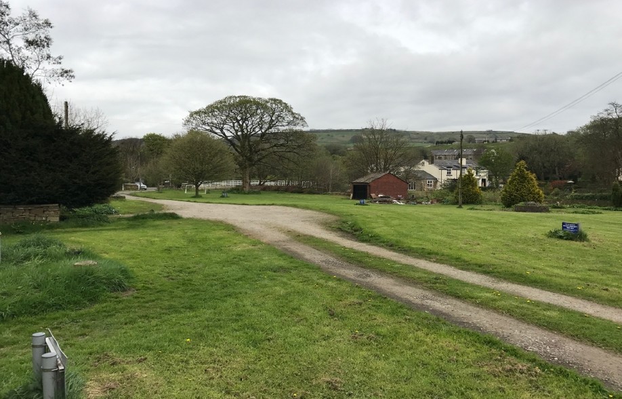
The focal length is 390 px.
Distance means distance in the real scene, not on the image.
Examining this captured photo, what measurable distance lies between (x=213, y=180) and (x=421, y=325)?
41.7 m

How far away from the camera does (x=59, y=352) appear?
9.93ft

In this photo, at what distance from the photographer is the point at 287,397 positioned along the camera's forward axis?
392cm

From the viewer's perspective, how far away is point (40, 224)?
53.2ft

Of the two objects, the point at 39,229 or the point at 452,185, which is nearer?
the point at 39,229

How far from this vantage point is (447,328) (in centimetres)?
583

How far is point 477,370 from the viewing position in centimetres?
455

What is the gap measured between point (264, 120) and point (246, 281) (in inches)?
1821

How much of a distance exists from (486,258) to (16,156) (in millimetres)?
18123

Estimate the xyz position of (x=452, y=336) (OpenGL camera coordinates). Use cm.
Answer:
(203, -196, -554)

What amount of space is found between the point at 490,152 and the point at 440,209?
151ft

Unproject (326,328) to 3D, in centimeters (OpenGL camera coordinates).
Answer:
(23, -192, -574)

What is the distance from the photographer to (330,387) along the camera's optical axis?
13.6 feet

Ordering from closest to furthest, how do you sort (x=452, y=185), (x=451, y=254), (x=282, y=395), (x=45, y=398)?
(x=45, y=398)
(x=282, y=395)
(x=451, y=254)
(x=452, y=185)

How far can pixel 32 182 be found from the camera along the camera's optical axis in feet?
52.9

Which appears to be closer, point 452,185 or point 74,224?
point 74,224

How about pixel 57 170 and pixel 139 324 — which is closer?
pixel 139 324

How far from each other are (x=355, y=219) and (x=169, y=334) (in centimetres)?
1394

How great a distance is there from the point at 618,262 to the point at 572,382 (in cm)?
913

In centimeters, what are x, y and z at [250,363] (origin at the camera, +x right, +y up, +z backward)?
(-73, -196, -462)

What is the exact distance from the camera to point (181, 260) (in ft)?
33.5

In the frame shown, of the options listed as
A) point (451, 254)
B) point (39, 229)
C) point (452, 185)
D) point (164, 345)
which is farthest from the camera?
point (452, 185)

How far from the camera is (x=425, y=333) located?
5.64m
